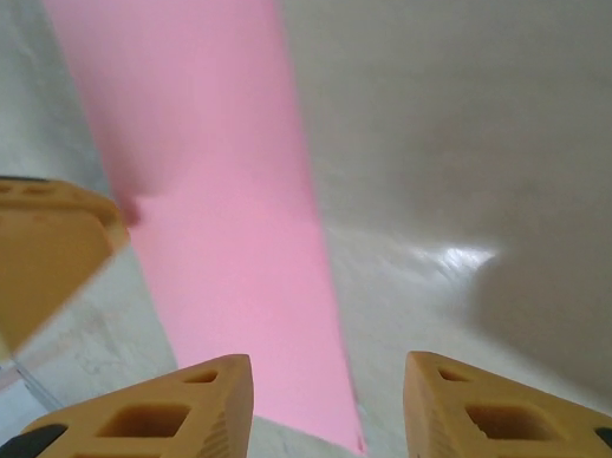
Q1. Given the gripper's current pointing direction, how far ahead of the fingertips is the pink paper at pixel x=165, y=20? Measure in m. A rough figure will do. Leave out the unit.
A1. 0.06

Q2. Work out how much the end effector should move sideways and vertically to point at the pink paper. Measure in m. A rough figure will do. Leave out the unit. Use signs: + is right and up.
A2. -0.04, 0.06

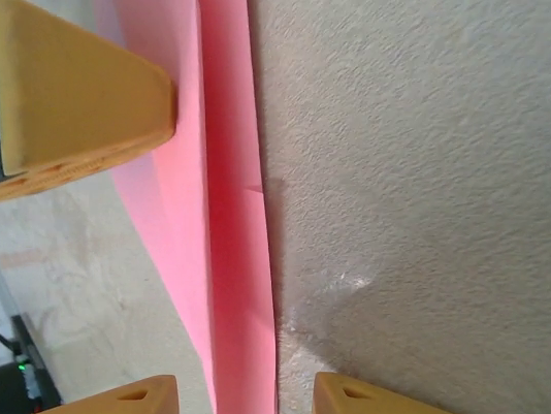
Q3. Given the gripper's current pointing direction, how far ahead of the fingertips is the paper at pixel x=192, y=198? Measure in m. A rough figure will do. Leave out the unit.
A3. 0.04

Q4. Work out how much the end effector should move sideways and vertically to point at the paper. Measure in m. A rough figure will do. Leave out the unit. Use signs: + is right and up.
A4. -0.02, 0.03

